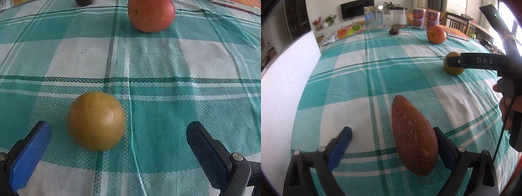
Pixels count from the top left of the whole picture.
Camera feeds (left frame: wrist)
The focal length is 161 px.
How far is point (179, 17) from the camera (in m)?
0.260
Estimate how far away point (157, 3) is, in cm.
18.8
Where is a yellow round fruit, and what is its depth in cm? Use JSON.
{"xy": [97, 121], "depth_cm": 10.7}
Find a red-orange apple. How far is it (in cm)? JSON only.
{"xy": [151, 9], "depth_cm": 19.2}
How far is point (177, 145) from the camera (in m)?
0.128
